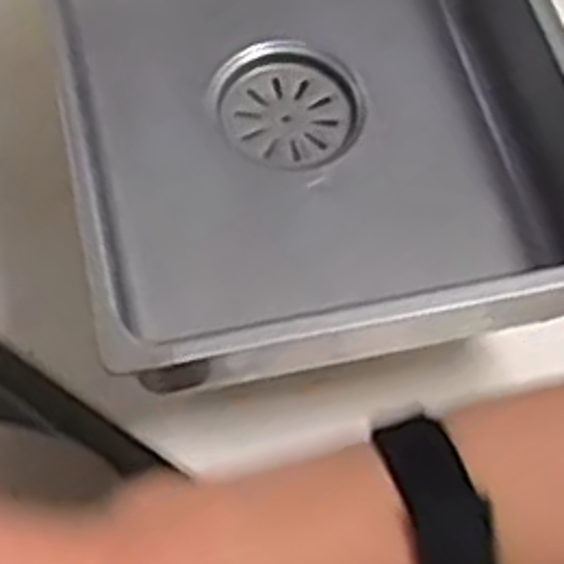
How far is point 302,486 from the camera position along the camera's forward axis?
0.388m

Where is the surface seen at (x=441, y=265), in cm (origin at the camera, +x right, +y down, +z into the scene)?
(8.5, -0.9, 67.0)

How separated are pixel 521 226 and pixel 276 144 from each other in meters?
0.140

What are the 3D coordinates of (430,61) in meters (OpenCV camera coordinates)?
(0.085, -0.127, 0.707)

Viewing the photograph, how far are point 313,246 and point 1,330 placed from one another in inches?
7.14

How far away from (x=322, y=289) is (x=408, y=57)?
0.143m

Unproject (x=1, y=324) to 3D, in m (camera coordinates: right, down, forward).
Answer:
(-0.157, 0.024, 0.676)

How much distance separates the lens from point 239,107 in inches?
27.74

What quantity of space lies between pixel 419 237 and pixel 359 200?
43 millimetres

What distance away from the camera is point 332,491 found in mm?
381

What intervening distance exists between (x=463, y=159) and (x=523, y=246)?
6.3cm

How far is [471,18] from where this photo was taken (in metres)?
0.711

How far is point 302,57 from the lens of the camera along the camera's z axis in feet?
2.277

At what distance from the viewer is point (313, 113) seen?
70.4 cm

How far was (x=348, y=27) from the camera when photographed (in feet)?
2.314

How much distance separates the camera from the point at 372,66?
706 millimetres

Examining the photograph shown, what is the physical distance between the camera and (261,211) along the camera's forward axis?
68.5cm
